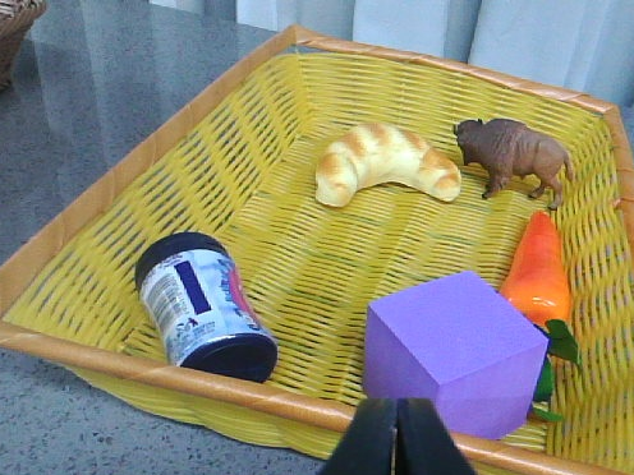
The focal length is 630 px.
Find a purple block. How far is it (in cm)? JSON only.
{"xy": [448, 341], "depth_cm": 27.6}
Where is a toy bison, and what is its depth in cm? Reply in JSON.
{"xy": [502, 146], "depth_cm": 45.9}
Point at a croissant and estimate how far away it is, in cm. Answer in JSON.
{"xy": [377, 153], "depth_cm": 45.4}
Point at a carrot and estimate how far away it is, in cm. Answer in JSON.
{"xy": [536, 284], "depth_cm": 34.8}
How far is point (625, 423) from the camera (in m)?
0.271
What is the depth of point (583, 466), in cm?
22.9
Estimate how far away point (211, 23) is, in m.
0.690
